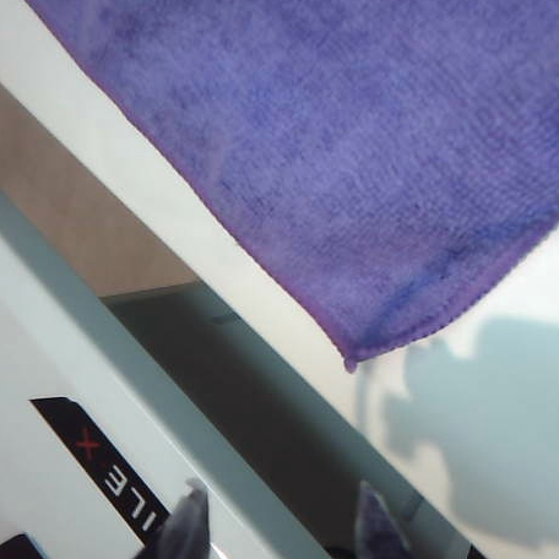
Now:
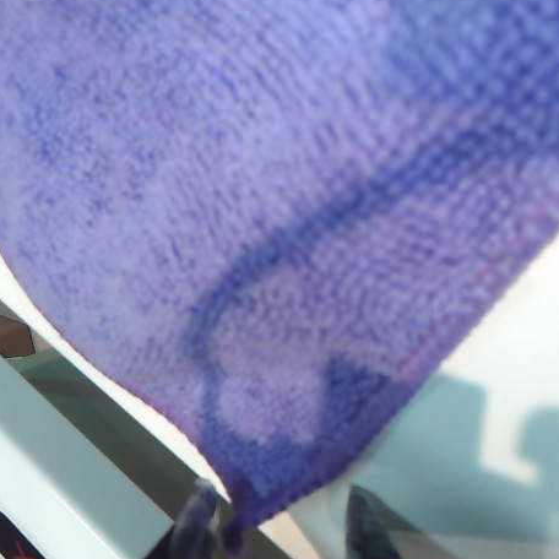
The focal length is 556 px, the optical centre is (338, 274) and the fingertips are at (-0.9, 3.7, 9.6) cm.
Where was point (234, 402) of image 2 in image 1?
[363, 295]
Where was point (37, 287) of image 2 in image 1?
[233, 207]
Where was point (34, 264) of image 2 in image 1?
[231, 191]
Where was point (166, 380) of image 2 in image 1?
[316, 275]
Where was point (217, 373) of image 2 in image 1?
[358, 271]
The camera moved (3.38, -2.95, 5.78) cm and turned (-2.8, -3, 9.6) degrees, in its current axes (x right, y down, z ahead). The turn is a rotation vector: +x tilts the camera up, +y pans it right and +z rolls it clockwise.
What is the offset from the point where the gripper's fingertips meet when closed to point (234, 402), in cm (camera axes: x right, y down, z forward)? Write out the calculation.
Match in image 1: (363, 295)
Lens distortion: small
Corrected for the turn = (363, 295) rotated by (2.8, 3, -9.6) degrees = (393, 261)
Parallax in x = 393 - 234 = 159 px
Pixels from centre = 393 - 338 = 55 px
Depth = (focal length * move right - pixels from centre * move ahead) / parallax = (556 * 3.38 - 55 * 5.78) / 159 = (1879.28 - 317.9) / 159 = 1561.38 / 159 = 9.8 cm
Right of the camera = (x - centre x) * depth / focal length = (234 - 338) * 9.8 / 556 = -1.8 cm
Down from the camera = (y - centre y) * depth / focal length = (402 - 274) * 9.8 / 556 = 2.3 cm
Offset = (right, down, depth) - fingertips = (-1.8, 2.3, 9.8) - (-0.9, 3.7, 9.6) = (-0.9, -1.4, 0.2) cm
If I closed now, would that point be between the fingertips? maybe
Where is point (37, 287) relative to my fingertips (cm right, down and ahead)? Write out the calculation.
Match in image 1: (233, 207)
Lens distortion: small
Corrected for the turn = (233, 207) rotated by (2.8, 3, -9.6) degrees = (250, 196)
Parallax in x = 250 - 37 = 213 px
Pixels from centre = 250 - 338 = -88 px
Depth = (focal length * move right - pixels from centre * move ahead) / parallax = (556 * 3.38 - (-88) * 5.78) / 213 = (1879.28 - (-508.64)) / 213 = 2387.92 / 213 = 11.2 cm
Right of the camera = (x - centre x) * depth / focal length = (37 - 338) * 11.2 / 556 = -6.1 cm
Down from the camera = (y - centre y) * depth / focal length = (287 - 274) * 11.2 / 556 = 0.3 cm
Offset = (right, down, depth) - fingertips = (-6.1, 0.3, 11.2) - (-0.9, 3.7, 9.6) = (-5.2, -3.4, 1.6) cm
If I closed now, would that point be between the fingertips? no
